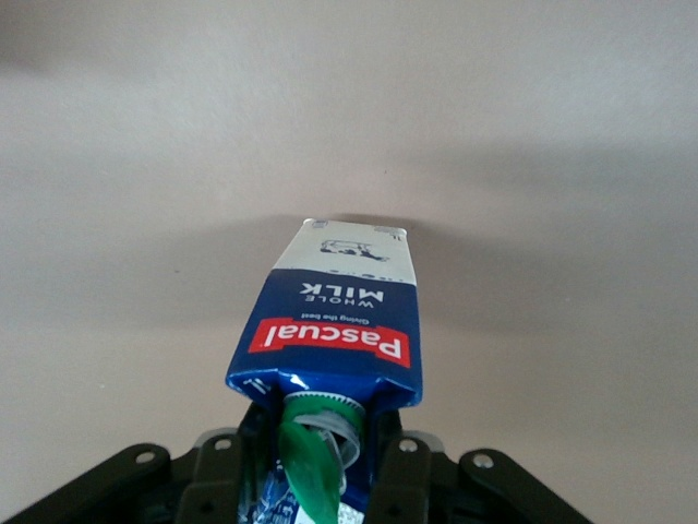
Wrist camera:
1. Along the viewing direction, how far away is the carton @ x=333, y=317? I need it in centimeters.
17.6 centimeters
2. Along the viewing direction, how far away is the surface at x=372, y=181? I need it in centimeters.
35.5 centimeters
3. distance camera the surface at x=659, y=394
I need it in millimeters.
408 millimeters
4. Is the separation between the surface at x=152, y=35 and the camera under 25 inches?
yes
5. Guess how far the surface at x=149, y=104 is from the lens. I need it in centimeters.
34.2 centimeters
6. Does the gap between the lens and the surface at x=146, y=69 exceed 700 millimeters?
no
